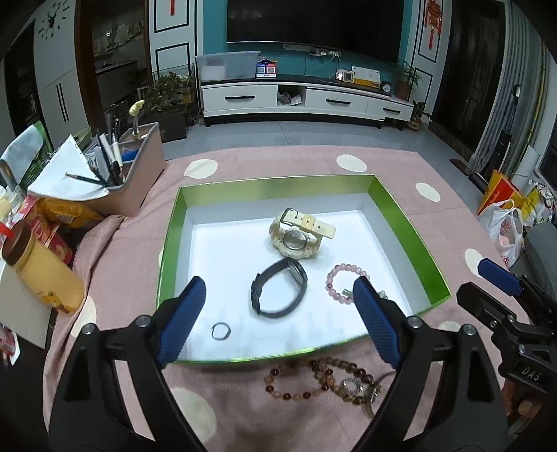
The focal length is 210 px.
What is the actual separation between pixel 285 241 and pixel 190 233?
13.2 cm

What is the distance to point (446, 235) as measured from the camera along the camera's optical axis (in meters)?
0.313

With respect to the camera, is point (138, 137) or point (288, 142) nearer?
point (138, 137)

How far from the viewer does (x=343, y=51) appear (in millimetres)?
1474

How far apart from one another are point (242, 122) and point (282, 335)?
5.912 ft

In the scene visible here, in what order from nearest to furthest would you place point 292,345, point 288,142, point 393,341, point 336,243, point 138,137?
point 393,341 → point 292,345 → point 336,243 → point 138,137 → point 288,142

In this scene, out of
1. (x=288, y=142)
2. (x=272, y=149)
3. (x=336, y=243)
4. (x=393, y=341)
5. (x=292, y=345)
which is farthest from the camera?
(x=288, y=142)

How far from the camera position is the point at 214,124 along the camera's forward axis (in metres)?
1.659

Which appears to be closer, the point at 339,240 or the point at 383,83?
the point at 339,240

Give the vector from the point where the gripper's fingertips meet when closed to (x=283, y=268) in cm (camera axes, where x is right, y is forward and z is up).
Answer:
(0.7, 11.9, -2.2)

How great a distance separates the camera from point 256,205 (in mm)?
294

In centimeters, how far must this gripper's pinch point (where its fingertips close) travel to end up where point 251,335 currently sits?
11.5

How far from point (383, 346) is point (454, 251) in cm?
35.1

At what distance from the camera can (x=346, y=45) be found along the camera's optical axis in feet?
4.580

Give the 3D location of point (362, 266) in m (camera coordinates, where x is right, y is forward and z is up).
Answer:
(0.113, 0.266, -0.062)

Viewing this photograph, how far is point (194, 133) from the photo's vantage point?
5.049ft

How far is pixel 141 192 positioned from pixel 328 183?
0.315 meters

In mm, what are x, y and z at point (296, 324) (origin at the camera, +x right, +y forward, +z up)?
(20, 212, -113)

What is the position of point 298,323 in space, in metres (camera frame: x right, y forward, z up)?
(0.022, 0.213, -0.112)

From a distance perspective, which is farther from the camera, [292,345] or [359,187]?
[359,187]

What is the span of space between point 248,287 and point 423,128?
303.4cm

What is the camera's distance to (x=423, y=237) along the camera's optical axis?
12.11 inches

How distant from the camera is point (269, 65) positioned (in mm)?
1410

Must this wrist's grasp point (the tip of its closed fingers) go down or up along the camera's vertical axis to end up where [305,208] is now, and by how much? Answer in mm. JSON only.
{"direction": "up", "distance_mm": 53}

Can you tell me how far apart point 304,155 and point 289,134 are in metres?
1.224

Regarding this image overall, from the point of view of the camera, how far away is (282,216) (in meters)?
0.246

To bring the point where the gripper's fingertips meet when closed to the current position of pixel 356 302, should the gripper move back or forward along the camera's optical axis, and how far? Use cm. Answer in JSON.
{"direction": "back", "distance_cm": 2.5}
